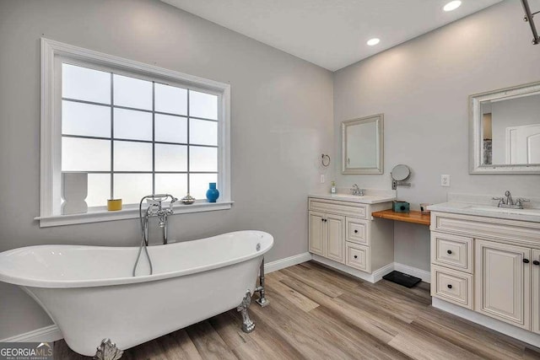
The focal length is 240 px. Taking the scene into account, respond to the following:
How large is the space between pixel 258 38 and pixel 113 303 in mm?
2728

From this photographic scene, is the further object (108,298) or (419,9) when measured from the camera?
(419,9)

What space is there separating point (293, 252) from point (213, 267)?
170cm

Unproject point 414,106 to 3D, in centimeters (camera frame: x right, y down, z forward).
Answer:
(160, -81, 264)

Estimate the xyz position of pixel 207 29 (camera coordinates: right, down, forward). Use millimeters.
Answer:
(-620, -1481, 2361)

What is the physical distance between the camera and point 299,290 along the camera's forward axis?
2.41 metres

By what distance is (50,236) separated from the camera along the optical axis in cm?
169

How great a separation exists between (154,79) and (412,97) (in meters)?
2.67

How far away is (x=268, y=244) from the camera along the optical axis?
1.93 metres

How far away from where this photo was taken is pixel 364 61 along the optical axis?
10.2ft

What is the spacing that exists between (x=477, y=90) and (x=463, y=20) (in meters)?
0.69

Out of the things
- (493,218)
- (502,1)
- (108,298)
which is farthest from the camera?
(502,1)

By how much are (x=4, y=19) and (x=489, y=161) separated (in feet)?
12.6

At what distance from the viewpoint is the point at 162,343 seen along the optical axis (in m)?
1.66

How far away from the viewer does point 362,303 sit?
2168 millimetres

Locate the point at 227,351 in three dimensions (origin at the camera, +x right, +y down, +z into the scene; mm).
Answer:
(-281, 1134, 1578)

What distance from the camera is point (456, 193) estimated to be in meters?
2.34

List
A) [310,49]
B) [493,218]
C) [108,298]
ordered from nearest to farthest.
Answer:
[108,298], [493,218], [310,49]

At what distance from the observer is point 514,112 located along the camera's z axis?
2.05 m

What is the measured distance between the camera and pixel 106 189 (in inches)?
80.1

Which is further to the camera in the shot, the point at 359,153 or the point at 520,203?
the point at 359,153

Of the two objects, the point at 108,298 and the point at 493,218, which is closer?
the point at 108,298

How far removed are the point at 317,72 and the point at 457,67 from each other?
61.7 inches
